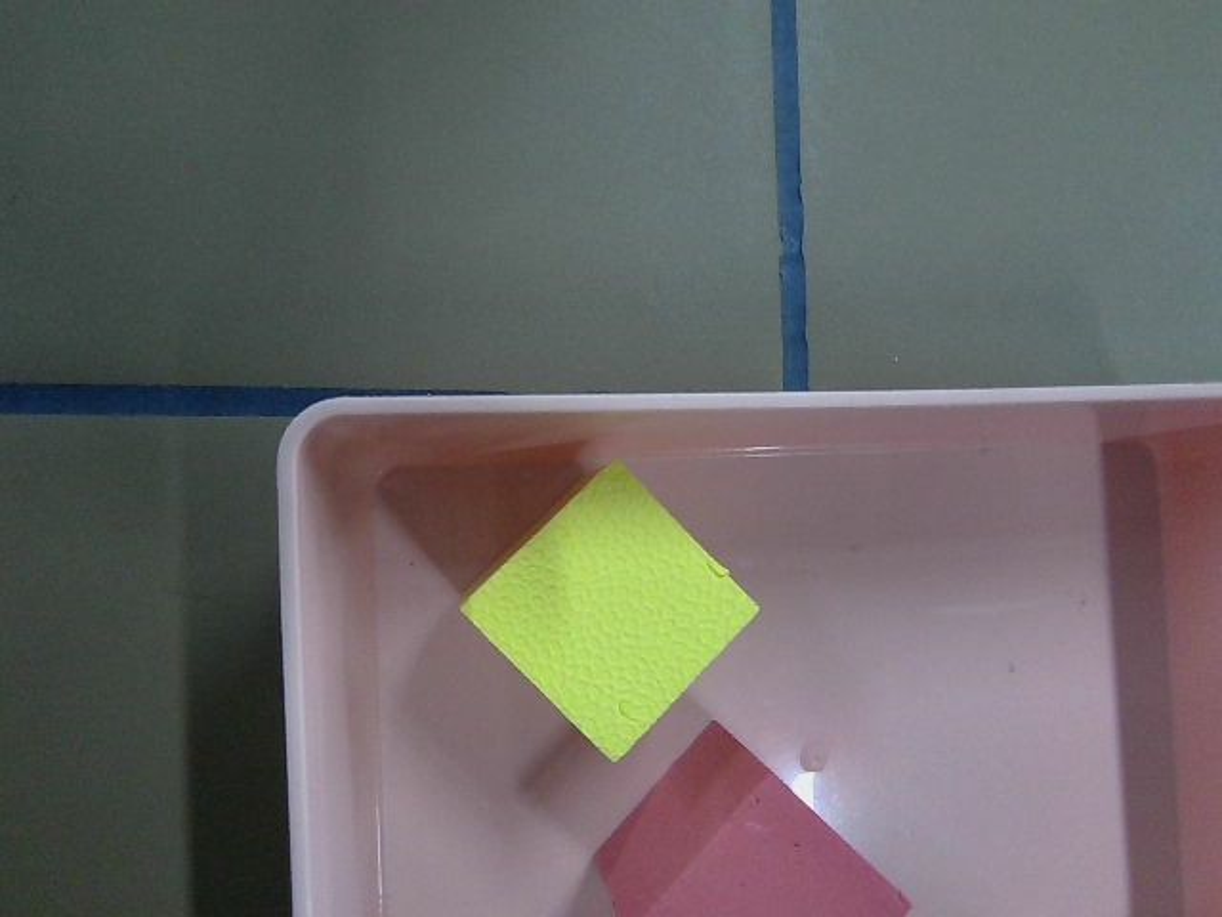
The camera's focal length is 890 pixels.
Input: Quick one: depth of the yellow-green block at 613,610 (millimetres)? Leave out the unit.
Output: 252
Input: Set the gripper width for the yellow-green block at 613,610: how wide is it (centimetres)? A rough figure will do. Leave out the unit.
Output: 6
